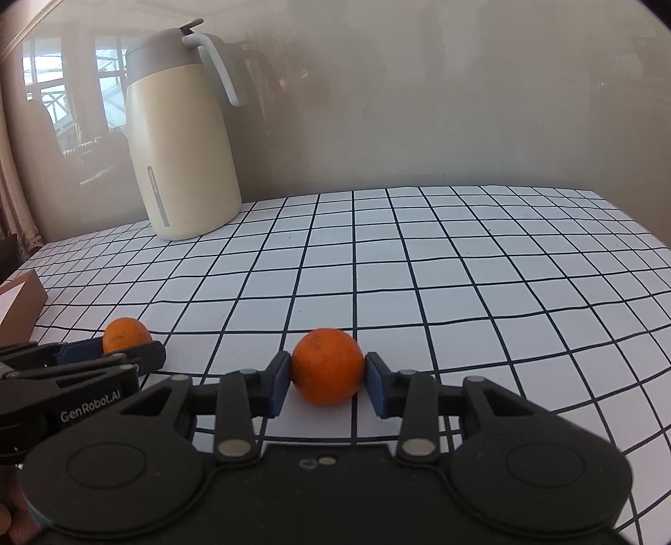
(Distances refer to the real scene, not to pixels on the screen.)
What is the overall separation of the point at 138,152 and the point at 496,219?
0.428m

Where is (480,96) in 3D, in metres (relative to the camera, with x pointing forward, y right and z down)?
(0.352, 0.218, -0.271)

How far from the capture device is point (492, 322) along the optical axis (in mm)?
189

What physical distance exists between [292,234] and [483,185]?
31.1 centimetres

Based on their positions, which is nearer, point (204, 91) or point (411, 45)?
point (204, 91)

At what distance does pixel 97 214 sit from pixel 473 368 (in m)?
0.676

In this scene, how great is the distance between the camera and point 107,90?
0.361 meters

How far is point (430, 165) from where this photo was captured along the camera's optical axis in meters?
0.420

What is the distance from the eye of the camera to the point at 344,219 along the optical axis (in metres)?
0.347

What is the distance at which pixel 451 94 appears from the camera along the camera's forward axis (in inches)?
14.08

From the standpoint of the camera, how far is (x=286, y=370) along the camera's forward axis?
12.6 centimetres

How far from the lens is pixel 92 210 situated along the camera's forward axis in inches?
19.41

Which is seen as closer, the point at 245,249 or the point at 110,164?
the point at 245,249

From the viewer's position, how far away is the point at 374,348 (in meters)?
0.187

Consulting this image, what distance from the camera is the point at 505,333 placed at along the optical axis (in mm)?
178

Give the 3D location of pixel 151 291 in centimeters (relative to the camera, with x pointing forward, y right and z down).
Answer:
(27.3, -17.5, 0.6)

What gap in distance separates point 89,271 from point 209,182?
0.702 ft

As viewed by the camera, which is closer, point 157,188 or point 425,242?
point 425,242

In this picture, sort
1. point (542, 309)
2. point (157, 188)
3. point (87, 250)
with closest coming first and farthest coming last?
point (542, 309) → point (157, 188) → point (87, 250)

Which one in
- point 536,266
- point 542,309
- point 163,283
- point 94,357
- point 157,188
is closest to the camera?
point 94,357

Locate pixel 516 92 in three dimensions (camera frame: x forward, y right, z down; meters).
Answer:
(0.338, 0.277, -0.286)

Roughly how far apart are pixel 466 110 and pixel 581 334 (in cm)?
35.2

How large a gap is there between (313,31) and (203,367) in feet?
1.399
